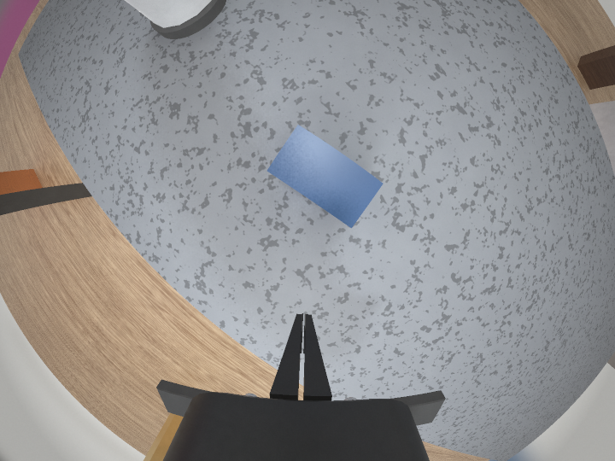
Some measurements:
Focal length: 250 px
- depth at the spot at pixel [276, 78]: 19 cm
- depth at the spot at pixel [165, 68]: 19 cm
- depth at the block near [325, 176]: 16 cm
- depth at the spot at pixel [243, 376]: 133 cm
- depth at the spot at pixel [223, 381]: 135 cm
